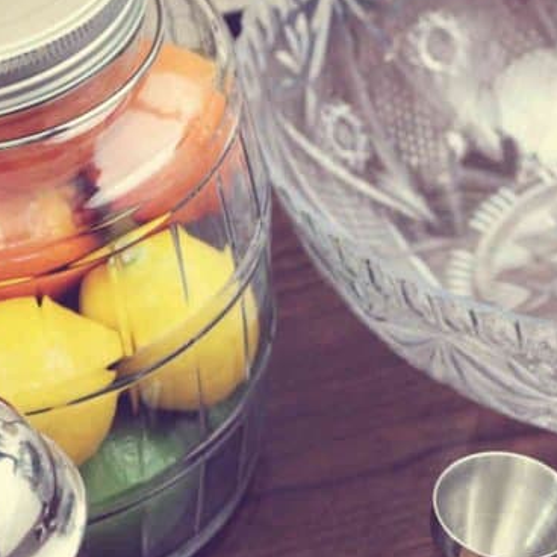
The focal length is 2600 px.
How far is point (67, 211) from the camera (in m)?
0.847
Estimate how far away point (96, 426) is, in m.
0.886
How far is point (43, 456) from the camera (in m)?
0.758
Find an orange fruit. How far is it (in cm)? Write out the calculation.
Pixel: (165, 141)
Endpoints: (135, 217), (200, 55)
Span in pixels = √((200 − 135)² + (217 − 55)²) = 175 px
Physical span ≈ 5.9 cm
Depth = focal length × physical span / span in pixels = 2600 × 5.9 / 175 = 87.7 cm
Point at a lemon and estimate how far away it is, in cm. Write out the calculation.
Pixel: (176, 318)
Endpoints: (126, 248), (229, 395)
Span in pixels = √((229 − 126)² + (395 − 248)²) = 179 px
Physical span ≈ 6.1 cm
Depth = focal length × physical span / span in pixels = 2600 × 6.1 / 179 = 88.6 cm
